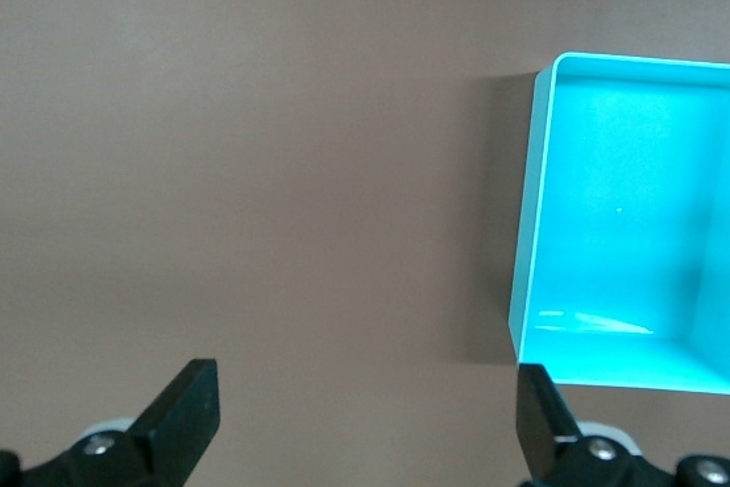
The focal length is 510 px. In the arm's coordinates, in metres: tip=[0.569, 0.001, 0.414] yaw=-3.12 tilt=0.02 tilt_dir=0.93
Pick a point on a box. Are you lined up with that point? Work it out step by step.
Box: pixel (534, 199)
Going straight down, the gripper lands at: (397, 192)
Offset right in the image ≈ 0.136 m
Offset up in the image ≈ 0.001 m
Image right, in the arm's axes = (cos(yaw), sin(yaw)) = (cos(-3.12), sin(-3.12)) = (-1.000, -0.022)
Image up, in the arm's axes = (-sin(yaw), cos(yaw)) = (0.022, -1.000)
Move = offset right × image right + offset up × image up = 0.136 × (-1.000, -0.022) + 0.001 × (0.022, -1.000) = (-0.136, -0.004) m
Target = tip + move = (0.569, 0.001) + (-0.136, -0.004) = (0.433, -0.003) m
Length of the move = √((-0.136)² + (-0.004)²) = 0.136 m
Lined up (within 0.02 m)? 0.136 ≥ 0.02, so no
